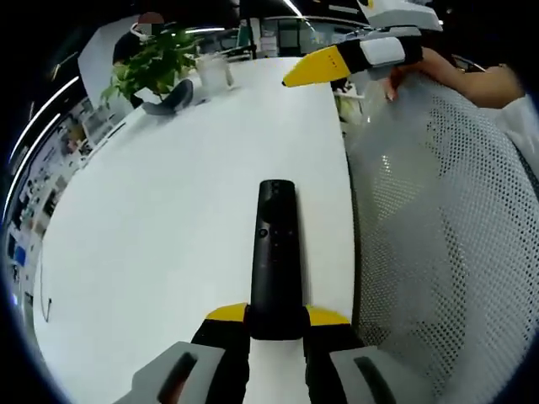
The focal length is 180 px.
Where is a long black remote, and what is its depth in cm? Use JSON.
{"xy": [275, 311], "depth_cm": 10.1}
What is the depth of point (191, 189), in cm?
21.4
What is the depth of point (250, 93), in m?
0.402
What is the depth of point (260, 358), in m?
0.108
